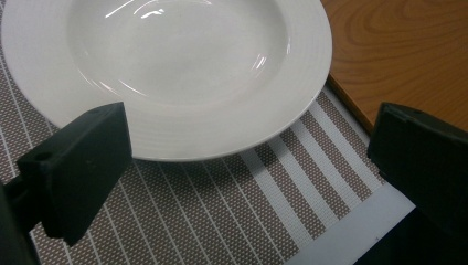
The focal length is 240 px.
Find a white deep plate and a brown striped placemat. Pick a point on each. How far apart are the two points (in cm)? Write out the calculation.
White deep plate: at (213, 65), depth ≈ 18.5 cm
Brown striped placemat: at (236, 209), depth ≈ 15.4 cm
Gap across the image ≈ 10.3 cm
Depth gap = 18.5 - 15.4 = 3.1 cm
Straight-line distance = sqrt(gap across the image^2 + depth gap^2) = sqrt(10.3^2 + 3.1^2) = 10.8 cm
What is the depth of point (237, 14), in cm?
20.7
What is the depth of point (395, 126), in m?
0.074
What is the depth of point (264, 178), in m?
0.164
